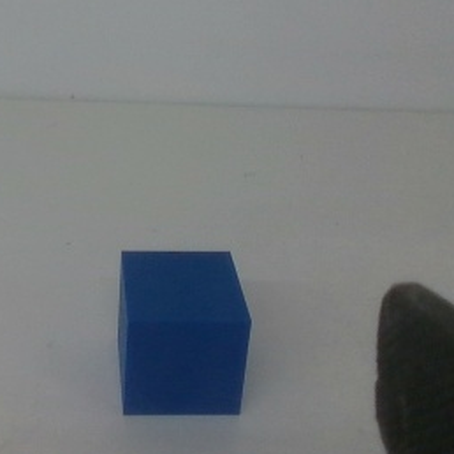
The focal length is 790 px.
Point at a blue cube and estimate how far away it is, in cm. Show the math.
Location: (182, 329)
Opposite edges: (185, 252), (185, 414)
Size in the image = 414 - 252 = 162 px
Real size: about 6.9 cm
Depth = focal length * real size / size in the image = 790 * 6.9 / 162 = 33.6 cm
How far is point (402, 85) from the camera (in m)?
0.633
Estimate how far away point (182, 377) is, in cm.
33.4
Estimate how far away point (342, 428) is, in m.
0.343
